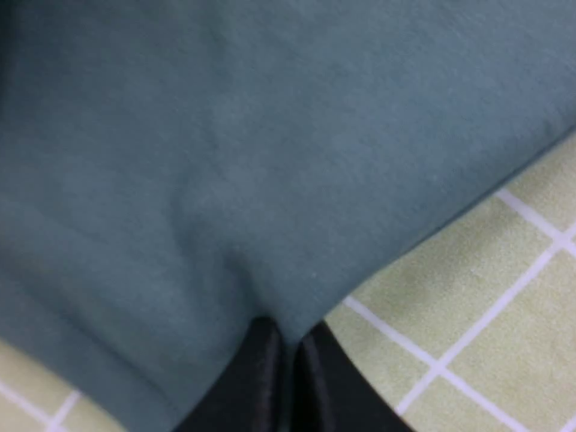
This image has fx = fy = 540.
Find the distance between the spot at pixel column 197, row 239 and the camera. Close to 5.6in.
Nearer to camera: the spot at pixel column 240, row 39, or the spot at pixel column 99, row 356? The nearer one is the spot at pixel column 240, row 39.
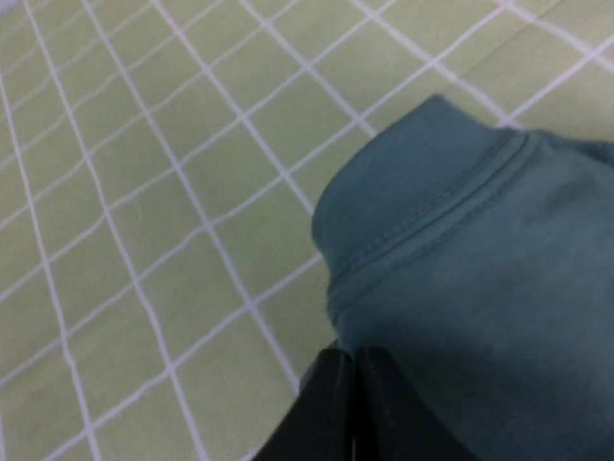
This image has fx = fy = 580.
Find the distance between the spot at pixel column 149, row 235 and the camera. Close to 12.5in.
Nearer to camera: the spot at pixel column 391, row 49, or the spot at pixel column 111, row 388? The nearer one is the spot at pixel column 111, row 388.
